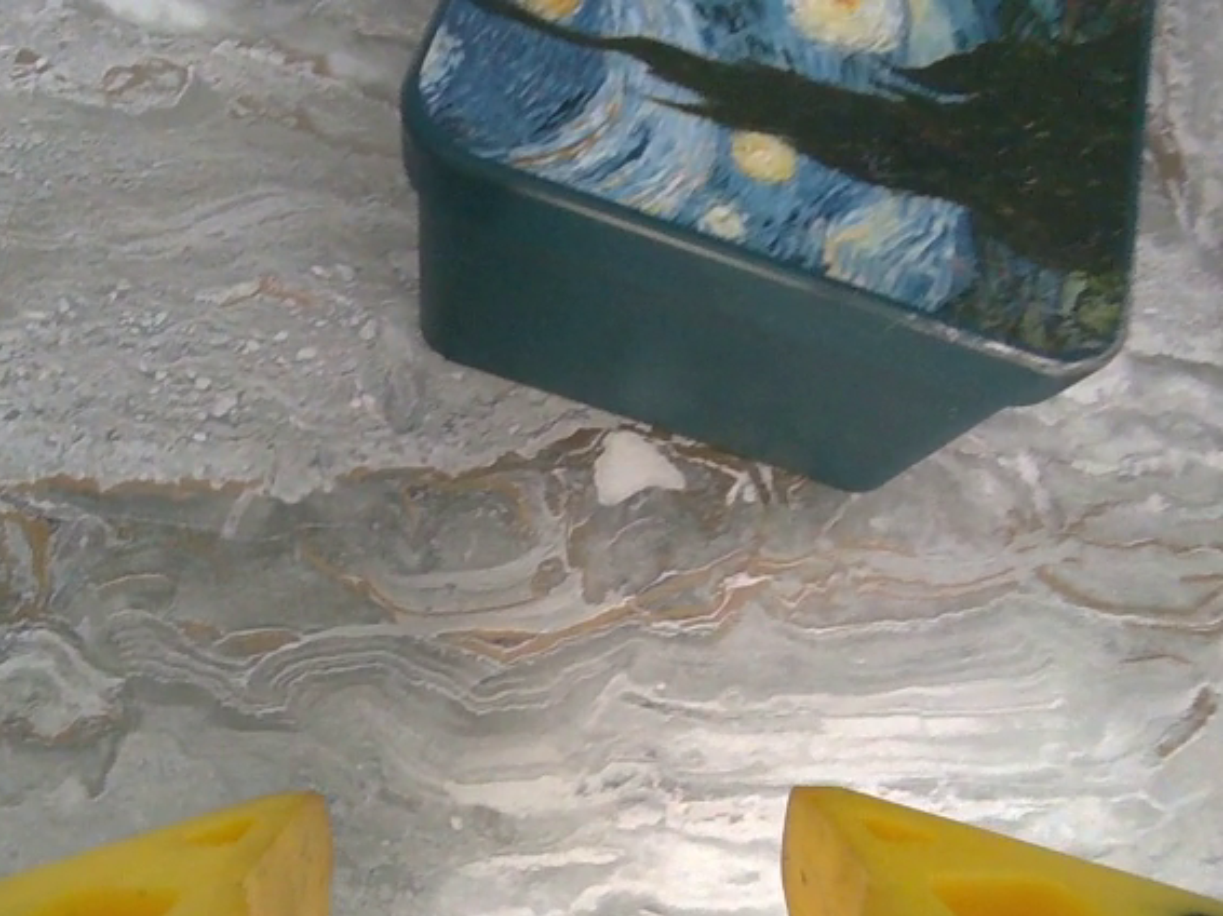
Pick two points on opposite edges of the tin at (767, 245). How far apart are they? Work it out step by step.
Actual span ≈ 12.8 cm
Edges: (420, 245), (1133, 245)
Apparent span = 1133 - 420 = 713 px
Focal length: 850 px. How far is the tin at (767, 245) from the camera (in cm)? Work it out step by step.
Depth = focal length × actual span / apparent span = 850 × 12.8 / 713 = 15.3 cm
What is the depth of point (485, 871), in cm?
17.5
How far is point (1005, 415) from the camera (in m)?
0.224
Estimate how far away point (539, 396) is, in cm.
20.7
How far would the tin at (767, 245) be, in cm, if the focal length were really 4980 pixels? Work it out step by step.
Depth = focal length × actual span / apparent span = 4980 × 12.8 / 713 = 89.4 cm
